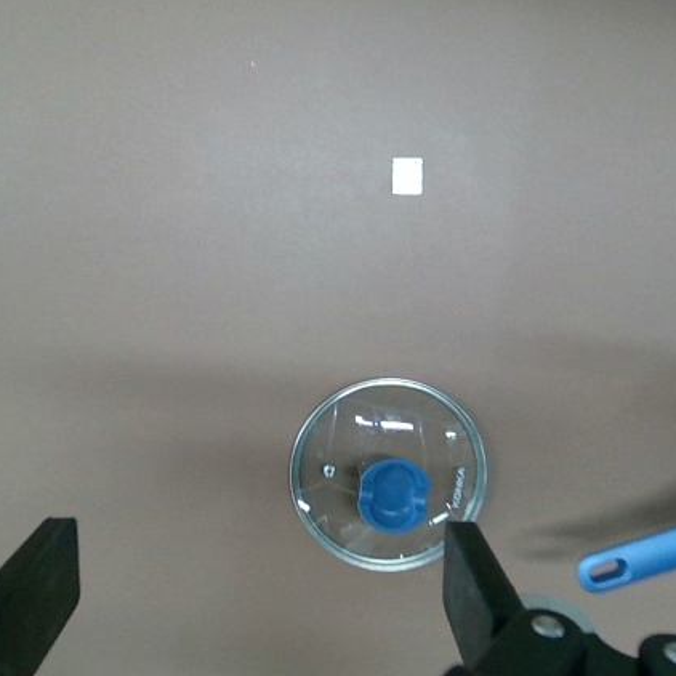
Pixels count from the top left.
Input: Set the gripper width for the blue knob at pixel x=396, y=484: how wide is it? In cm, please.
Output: 5.2 centimetres
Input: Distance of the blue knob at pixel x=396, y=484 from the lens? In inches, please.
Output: 19.5 inches
